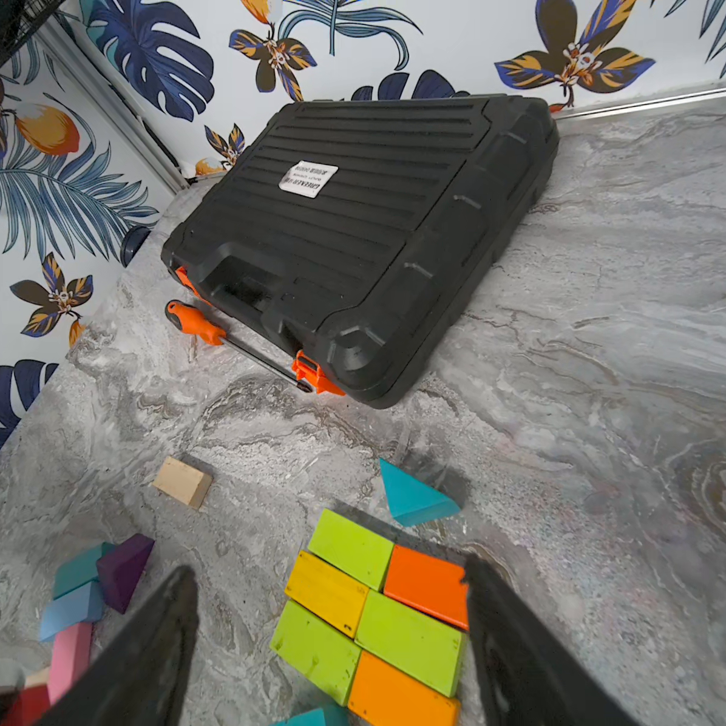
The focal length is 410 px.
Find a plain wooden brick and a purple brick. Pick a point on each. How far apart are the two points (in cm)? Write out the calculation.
Plain wooden brick: at (184, 481), depth: about 38.0 cm
Purple brick: at (123, 565), depth: about 35.7 cm
Gap in the image plane: about 7.7 cm
Depth gap = 38.0 - 35.7 = 2.3 cm
Straight-line distance = sqrt(gap in the image plane^2 + depth gap^2) = sqrt(7.7^2 + 2.3^2) = 8.0 cm
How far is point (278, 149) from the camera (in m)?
0.496
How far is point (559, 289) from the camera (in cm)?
32.2
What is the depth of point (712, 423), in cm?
23.6
